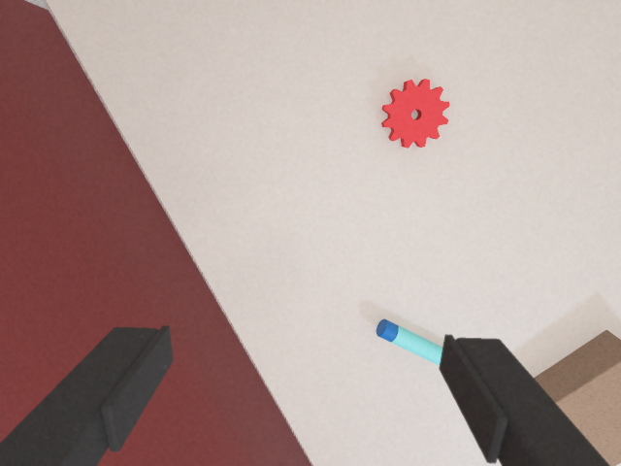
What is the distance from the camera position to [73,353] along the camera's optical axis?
51.6cm

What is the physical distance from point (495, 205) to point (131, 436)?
653 millimetres

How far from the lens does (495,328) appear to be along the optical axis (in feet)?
1.097

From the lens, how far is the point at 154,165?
0.283 meters

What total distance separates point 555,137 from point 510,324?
0.182 metres

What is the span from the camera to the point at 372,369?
0.352 metres

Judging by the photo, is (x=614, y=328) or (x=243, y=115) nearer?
(x=243, y=115)

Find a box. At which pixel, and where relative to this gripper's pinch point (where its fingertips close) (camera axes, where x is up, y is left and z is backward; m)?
(591,392), offset (-0.122, -0.271, -0.228)

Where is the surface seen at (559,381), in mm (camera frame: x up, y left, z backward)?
(-149, -251, -333)

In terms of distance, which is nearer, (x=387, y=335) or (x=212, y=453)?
(x=387, y=335)

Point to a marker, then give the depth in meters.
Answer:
[409, 341], 0.319 meters

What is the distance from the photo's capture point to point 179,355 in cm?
75.6

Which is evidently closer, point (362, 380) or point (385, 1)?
point (385, 1)

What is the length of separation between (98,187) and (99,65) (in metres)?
0.539

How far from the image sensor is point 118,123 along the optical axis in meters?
0.272

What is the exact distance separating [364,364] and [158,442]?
492 mm

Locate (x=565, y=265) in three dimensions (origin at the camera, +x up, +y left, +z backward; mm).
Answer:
(-31, -240, -311)

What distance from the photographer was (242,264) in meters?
0.313

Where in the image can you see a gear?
(424, 109)

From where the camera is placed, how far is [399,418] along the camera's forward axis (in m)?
0.374
